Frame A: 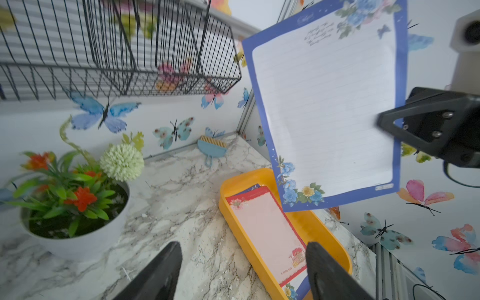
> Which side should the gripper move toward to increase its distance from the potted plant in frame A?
Right
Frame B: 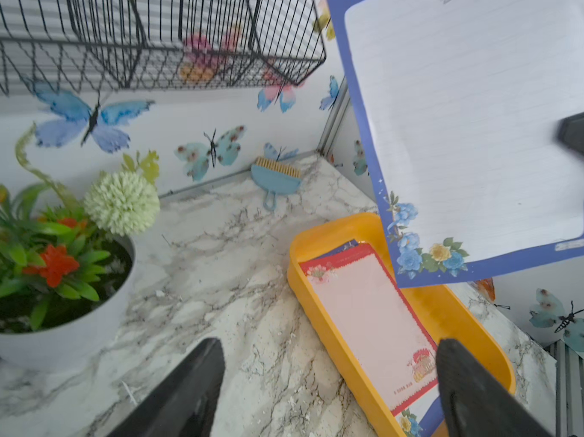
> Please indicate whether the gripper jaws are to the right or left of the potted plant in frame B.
Right
